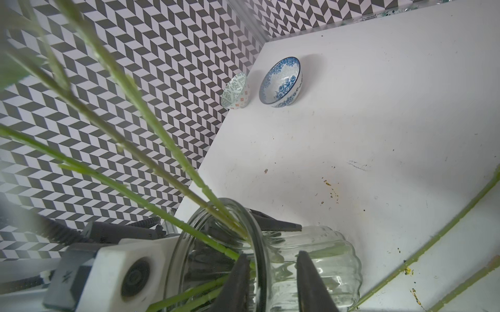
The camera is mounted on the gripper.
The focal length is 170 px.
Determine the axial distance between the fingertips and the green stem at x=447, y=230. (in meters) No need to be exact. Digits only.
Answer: 0.08
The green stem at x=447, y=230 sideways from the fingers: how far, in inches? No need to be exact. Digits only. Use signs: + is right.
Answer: 8
